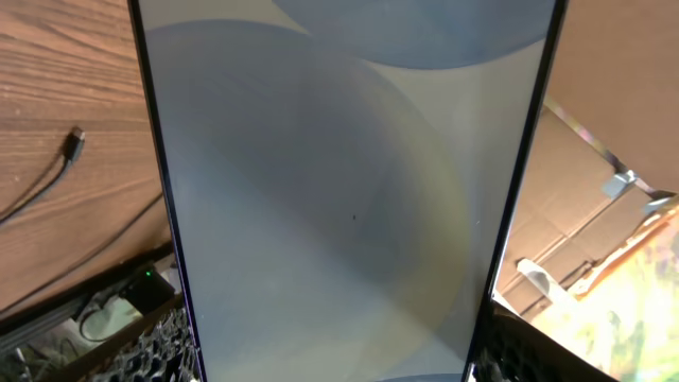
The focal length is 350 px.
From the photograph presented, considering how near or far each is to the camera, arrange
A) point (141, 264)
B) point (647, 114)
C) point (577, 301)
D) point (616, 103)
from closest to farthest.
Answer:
point (141, 264), point (647, 114), point (616, 103), point (577, 301)

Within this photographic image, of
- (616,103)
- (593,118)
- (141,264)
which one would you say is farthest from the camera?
(593,118)

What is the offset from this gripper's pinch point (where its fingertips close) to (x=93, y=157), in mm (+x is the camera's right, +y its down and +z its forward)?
(-233, -66, 228)

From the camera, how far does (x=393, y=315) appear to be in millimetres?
86

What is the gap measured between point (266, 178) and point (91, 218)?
41.9cm

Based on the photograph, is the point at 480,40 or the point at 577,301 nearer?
the point at 480,40

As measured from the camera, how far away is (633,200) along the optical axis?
92.2 centimetres

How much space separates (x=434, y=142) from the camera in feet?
0.229

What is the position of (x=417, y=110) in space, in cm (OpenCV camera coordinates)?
(1.5, -1.6, 6.7)

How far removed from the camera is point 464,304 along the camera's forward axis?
8.3 centimetres

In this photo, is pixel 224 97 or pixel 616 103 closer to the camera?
pixel 224 97

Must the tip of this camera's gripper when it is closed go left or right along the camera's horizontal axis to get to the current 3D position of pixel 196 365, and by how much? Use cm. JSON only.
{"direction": "left", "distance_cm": 3.7}

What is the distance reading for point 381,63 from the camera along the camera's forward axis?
65 mm

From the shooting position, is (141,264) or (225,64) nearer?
(225,64)

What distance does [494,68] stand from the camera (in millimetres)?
63

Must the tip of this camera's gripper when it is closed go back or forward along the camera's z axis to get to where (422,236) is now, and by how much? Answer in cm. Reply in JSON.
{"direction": "back", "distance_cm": 1.8}

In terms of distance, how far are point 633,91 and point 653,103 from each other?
3.5 cm

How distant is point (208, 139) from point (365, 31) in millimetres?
38

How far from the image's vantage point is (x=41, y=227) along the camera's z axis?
1.096ft

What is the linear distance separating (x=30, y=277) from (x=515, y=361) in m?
0.492

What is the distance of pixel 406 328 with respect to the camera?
87 mm

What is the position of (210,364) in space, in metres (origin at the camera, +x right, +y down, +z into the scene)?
(-0.035, 0.047, 0.093)

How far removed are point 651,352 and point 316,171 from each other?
4.387ft

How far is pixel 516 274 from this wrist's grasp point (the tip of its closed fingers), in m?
1.081

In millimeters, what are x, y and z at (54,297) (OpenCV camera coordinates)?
(-378, 141, 451)

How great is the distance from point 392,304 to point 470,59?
0.187 ft

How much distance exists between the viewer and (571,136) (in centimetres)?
92.4
